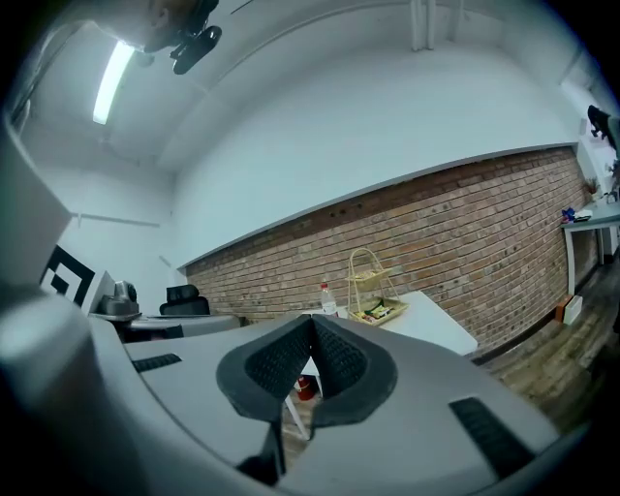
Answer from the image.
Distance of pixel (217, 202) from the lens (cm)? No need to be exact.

134 centimeters

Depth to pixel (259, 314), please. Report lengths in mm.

1230 millimeters

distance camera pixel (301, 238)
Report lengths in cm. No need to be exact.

109 centimeters

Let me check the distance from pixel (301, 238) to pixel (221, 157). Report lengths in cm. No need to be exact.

137 centimeters

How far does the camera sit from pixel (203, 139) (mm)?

1624 millimeters

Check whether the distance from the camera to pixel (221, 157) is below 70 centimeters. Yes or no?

no

